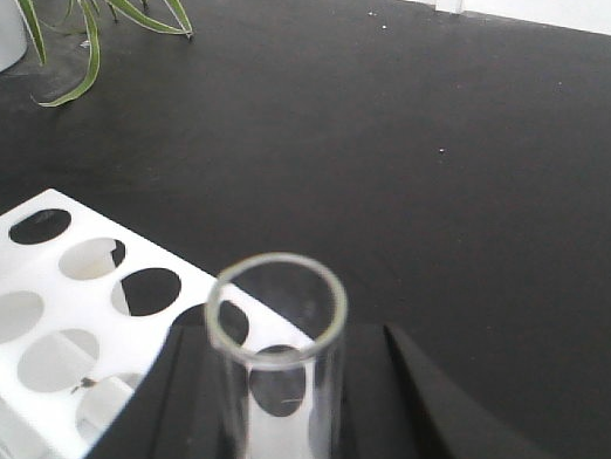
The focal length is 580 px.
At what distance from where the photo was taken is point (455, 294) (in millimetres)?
329

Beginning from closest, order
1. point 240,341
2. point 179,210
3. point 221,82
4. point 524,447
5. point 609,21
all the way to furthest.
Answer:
point 524,447
point 240,341
point 179,210
point 221,82
point 609,21

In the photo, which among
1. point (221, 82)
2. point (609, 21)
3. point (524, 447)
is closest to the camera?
point (524, 447)

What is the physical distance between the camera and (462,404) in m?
0.086

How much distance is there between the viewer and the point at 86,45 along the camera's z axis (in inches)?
24.40

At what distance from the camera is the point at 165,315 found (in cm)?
19.0

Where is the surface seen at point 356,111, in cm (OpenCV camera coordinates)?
(4.4, -10.1, 49.5)

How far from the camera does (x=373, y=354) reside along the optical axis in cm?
10.4

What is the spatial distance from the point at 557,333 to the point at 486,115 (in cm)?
23.2

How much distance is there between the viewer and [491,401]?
27.6 centimetres

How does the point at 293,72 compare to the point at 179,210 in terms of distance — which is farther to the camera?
the point at 293,72

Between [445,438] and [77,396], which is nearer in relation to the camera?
[445,438]

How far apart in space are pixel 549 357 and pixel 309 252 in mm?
141

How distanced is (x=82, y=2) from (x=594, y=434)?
0.490 m

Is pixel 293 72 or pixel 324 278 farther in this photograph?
pixel 293 72

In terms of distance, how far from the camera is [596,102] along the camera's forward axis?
1.630ft

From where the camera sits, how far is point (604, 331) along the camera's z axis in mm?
308

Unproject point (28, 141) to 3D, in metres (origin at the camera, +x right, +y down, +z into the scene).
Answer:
(-0.228, -0.073, 0.467)

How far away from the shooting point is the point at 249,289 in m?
0.097

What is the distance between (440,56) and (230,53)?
0.705 feet

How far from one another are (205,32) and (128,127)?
0.214m

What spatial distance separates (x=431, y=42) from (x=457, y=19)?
0.075 m

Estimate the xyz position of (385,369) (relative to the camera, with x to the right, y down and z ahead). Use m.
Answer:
(0.014, 0.024, 0.101)
